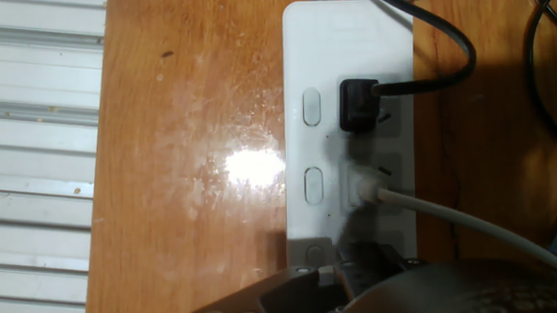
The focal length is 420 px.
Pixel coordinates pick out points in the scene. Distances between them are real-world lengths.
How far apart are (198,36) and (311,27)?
0.085 metres

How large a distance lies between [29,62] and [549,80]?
0.319m

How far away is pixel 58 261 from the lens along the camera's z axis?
26.7 centimetres

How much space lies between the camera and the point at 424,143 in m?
0.257

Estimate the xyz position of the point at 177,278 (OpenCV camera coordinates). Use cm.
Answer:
(-6.1, 7.4, 26.0)

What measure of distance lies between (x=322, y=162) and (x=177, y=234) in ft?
0.354

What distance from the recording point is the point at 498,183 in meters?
0.255

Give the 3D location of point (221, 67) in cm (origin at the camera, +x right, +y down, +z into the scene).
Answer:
(-3.5, -5.5, 26.2)

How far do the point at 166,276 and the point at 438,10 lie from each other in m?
0.232

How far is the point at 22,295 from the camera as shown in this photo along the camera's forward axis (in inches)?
10.51

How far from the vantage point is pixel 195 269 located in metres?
0.260

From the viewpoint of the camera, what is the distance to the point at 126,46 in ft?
0.867

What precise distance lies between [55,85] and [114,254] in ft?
0.362

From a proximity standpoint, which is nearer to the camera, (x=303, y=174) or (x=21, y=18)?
(x=303, y=174)

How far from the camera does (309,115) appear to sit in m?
0.209

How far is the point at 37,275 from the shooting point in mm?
267

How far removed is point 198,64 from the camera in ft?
0.860

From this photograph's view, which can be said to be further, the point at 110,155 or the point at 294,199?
the point at 110,155

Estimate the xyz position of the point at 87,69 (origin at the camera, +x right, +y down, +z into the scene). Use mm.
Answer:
(-117, -54, 267)

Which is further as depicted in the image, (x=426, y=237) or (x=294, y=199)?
(x=426, y=237)

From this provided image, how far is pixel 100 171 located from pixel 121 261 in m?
0.056
